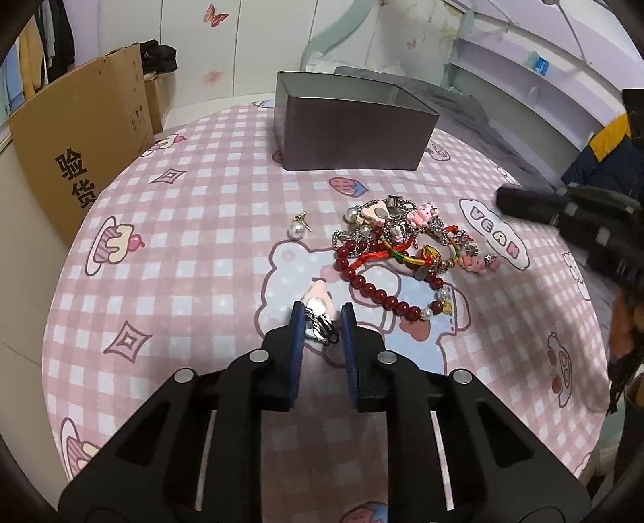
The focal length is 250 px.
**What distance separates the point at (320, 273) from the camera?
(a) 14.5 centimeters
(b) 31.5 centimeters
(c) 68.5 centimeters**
(a) 14.5 centimeters

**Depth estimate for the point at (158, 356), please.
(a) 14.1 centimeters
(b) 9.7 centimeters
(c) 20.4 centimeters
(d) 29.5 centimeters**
(b) 9.7 centimeters

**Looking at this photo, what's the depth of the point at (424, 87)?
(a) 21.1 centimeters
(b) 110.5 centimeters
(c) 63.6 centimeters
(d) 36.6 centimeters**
(b) 110.5 centimeters

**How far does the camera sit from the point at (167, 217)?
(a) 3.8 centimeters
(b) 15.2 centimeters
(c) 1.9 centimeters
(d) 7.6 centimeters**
(b) 15.2 centimeters

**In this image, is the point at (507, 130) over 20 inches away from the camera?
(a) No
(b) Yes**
(b) Yes

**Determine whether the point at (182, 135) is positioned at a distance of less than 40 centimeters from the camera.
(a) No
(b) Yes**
(b) Yes

